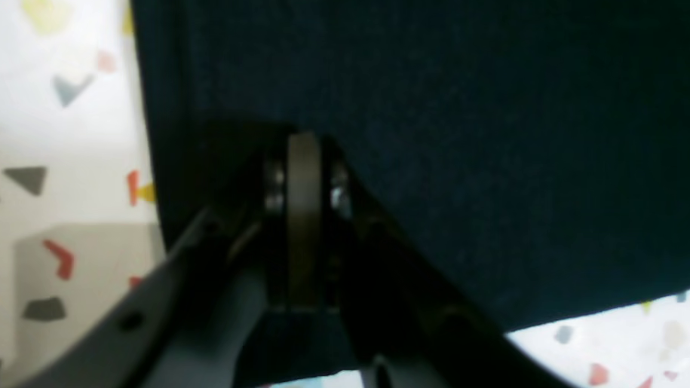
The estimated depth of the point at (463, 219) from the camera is 5.2 inches.
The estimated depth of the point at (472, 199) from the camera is 5.2 inches.
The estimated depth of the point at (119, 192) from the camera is 3.9 inches.
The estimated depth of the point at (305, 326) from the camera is 4.7 inches.
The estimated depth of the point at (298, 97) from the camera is 4.5 inches.
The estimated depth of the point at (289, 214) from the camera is 3.8 inches.
